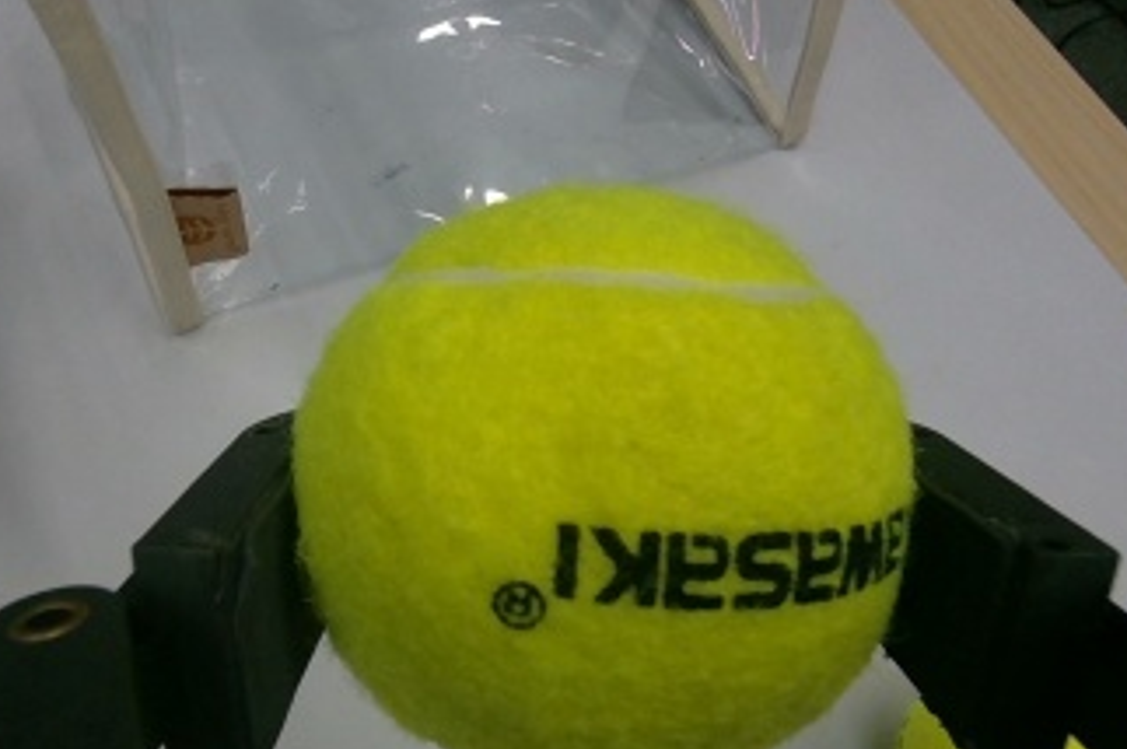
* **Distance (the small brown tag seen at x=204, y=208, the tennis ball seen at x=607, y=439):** 17.6 centimeters
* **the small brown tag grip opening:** 1.7 centimeters
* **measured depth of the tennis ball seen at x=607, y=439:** 6.0 centimeters
